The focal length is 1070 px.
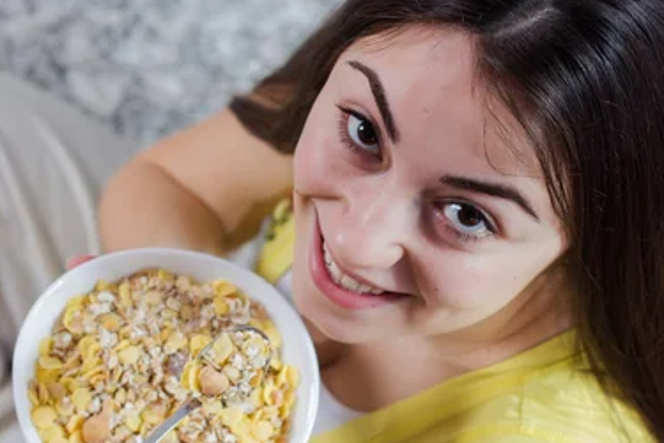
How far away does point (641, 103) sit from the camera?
58 centimetres

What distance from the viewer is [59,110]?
1.05 metres

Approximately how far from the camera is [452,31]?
56cm

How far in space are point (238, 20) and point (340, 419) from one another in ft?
2.35

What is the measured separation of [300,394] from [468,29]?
0.79ft

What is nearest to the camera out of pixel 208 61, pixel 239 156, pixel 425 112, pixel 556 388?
pixel 425 112

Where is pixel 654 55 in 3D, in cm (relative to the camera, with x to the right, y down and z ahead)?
(17, -9, 57)

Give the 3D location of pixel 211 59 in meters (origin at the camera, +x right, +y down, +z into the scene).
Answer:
(-0.15, -0.20, 1.31)

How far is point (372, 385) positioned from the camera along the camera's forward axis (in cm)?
75

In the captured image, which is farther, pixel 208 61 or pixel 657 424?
pixel 208 61

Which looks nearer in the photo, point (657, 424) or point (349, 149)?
point (349, 149)

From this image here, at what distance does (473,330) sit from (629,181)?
0.56 ft

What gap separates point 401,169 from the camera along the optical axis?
57 cm

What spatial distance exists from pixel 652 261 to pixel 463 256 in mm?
141

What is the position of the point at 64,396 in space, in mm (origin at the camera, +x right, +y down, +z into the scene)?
(-161, 105, 635)

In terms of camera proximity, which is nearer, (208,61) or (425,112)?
(425,112)

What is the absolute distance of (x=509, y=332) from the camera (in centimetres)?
72

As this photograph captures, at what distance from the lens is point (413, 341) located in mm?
748

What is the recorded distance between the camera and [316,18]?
134cm

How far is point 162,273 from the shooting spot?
0.70 m

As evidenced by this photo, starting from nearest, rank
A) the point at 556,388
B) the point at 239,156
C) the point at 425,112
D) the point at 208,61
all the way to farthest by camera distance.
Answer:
the point at 425,112, the point at 556,388, the point at 239,156, the point at 208,61

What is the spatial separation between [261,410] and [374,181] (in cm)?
16

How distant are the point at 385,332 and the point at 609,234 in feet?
0.46
